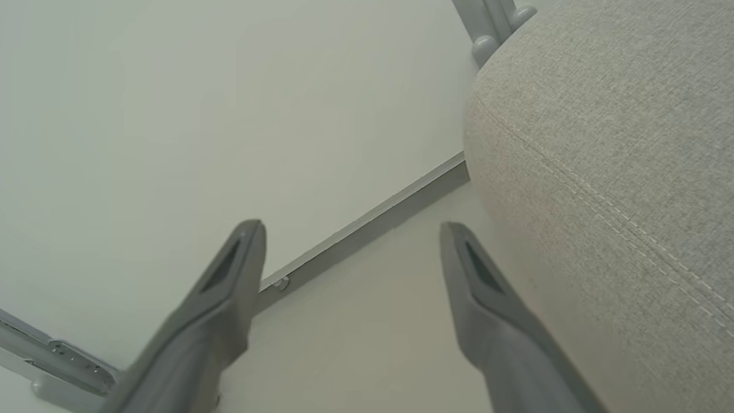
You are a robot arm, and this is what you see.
camera-nearest of point column 606, row 184 and point column 466, row 333 - point column 466, row 333
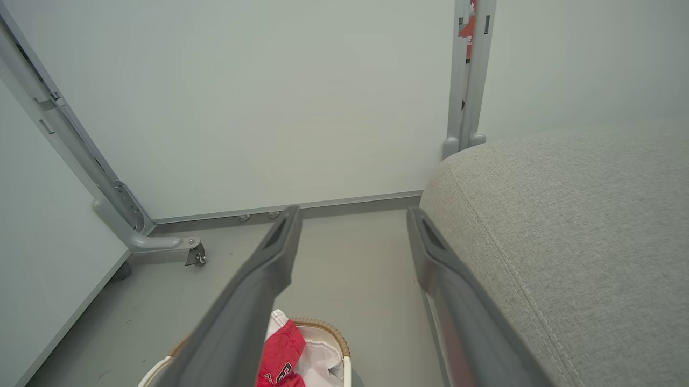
camera-nearest of point column 205, row 118 and point column 618, row 244 - point column 618, row 244
